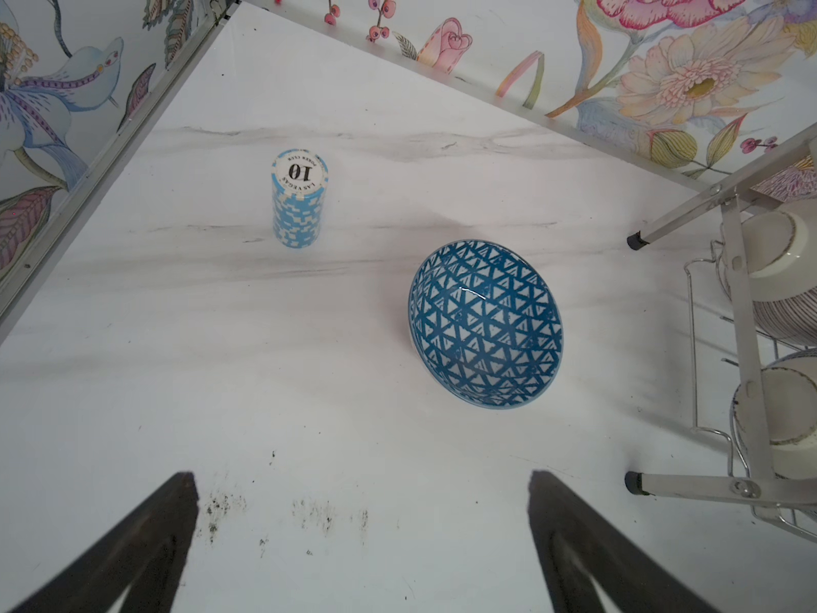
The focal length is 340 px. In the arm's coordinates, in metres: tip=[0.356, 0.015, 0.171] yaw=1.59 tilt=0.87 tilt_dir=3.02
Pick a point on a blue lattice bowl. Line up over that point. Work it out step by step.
Blue lattice bowl: at (486, 326)
Spot straight below the gripper: (322, 467)
Offset right in the picture ≈ 0.134 m
Offset up in the picture ≈ 0.100 m
Picture right, in the arm's axes = (cos(yaw), sin(yaw)) = (cos(1.59), sin(1.59)) = (-0.019, 1.000)
Picture up, in the arm's axes = (-sin(yaw), cos(yaw)) = (-1.000, -0.019)
Move = offset right * picture right + offset up * picture up = 0.134 * (-0.019, 1.000) + 0.100 * (-1.000, -0.019) = (-0.103, 0.132) m
New position = tip + move = (0.356, 0.015) + (-0.103, 0.132) = (0.253, 0.147) m
Distance to move = sqrt((-0.103)^2 + 0.132^2) = 0.167 m
Already lined up (within 0.02 m)? 0.167 >= 0.02, so no
